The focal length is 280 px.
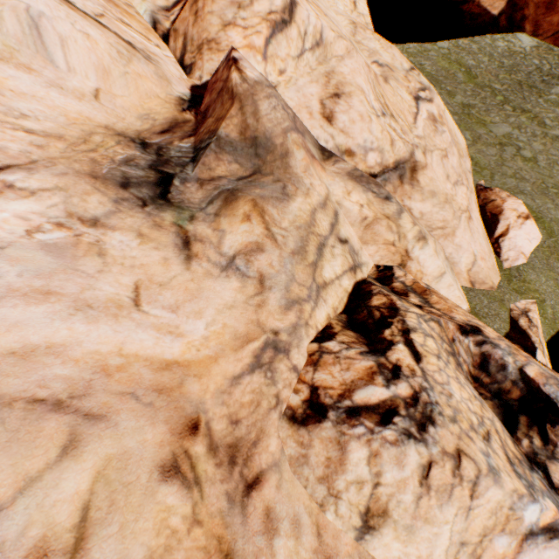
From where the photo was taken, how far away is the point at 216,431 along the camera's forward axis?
3.30 meters

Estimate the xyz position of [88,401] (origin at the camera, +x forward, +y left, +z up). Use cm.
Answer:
(280, 191, -122)

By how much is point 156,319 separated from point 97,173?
10.1 ft

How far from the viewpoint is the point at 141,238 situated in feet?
15.2

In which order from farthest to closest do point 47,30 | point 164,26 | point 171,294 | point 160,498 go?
1. point 164,26
2. point 47,30
3. point 171,294
4. point 160,498

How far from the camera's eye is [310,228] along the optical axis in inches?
225

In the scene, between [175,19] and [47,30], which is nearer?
[47,30]

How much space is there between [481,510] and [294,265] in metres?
3.98

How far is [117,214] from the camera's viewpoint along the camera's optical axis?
4.75 m

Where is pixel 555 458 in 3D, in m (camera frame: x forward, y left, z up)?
(4.06, -4.01, -2.60)

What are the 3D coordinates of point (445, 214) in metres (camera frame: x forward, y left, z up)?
(9.49, -5.65, 2.21)

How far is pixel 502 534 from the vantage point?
317 cm

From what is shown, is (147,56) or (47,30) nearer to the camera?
(47,30)

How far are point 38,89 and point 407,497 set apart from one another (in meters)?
9.32

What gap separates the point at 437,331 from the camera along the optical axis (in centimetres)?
516

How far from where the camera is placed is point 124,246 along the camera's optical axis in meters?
4.46

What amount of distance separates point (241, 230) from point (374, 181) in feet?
14.7

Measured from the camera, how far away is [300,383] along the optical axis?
13.3 ft

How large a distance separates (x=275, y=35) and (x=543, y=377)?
10502 millimetres

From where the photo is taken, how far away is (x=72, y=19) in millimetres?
6105

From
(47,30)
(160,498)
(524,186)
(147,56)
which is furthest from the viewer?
(524,186)

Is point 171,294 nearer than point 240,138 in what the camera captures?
Yes

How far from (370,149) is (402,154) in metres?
1.19
